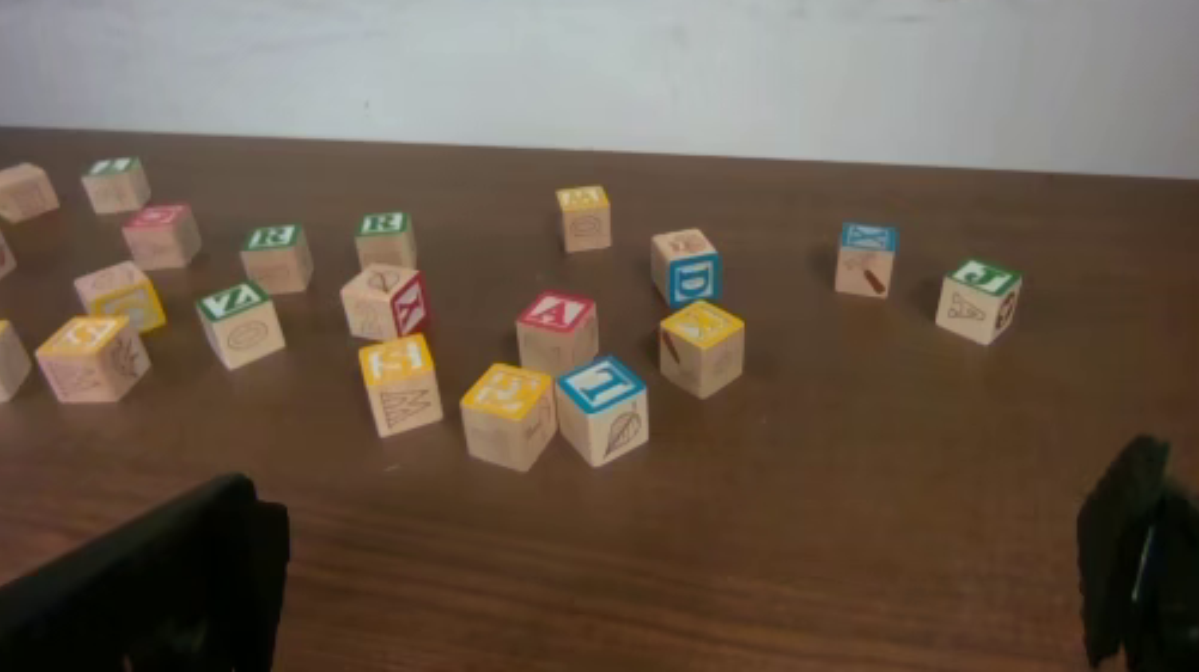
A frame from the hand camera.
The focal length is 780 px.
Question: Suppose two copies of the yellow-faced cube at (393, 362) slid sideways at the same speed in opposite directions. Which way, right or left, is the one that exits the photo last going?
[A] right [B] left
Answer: [A]

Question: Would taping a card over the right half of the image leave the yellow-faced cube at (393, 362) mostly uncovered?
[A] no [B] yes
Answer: [B]

